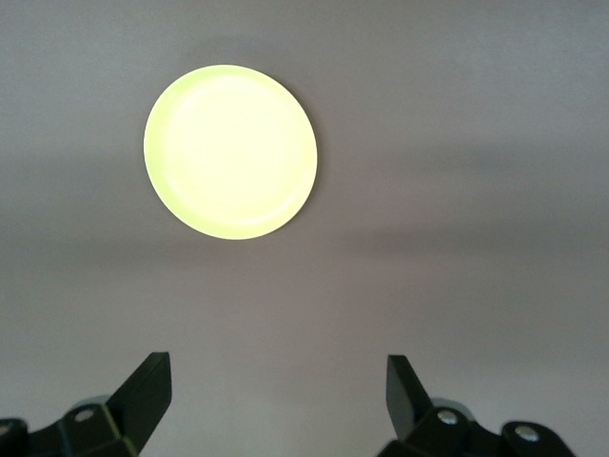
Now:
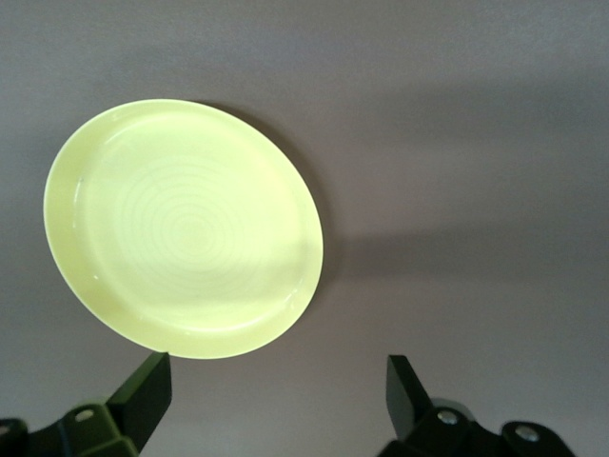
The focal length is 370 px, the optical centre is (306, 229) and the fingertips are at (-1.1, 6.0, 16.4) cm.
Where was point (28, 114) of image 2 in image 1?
[141, 70]
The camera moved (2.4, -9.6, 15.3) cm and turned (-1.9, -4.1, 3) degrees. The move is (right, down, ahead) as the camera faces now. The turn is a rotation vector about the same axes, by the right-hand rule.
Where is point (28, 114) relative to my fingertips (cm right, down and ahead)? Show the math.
Match in image 1: (141, 70)
Lens distortion: small
With the camera's turn undone = (141, 70) rotated by (1.9, 4.1, -3) degrees = (162, 68)
Parallax in x = 162 − 28 = 134 px
Pixels from centre = 162 − 306 = -144 px
Depth = (focal length × move right − pixels from centre × move ahead) ÷ parallax = (370 × 2.4 − (-144) × 15.3) ÷ 134 = (888 − (-2203.2)) ÷ 134 = 3091.2 ÷ 134 = 23.1 cm
Right of the camera ≈ -17.7 cm
Down from the camera ≈ -7.3 cm
Offset = (right, down, depth) − fingertips = (-17.7, -7.3, 23.1) − (-1.1, 6.0, 16.4) = (-16.6, -13.3, 6.7) cm
Would closing now pinch that exact spot? no
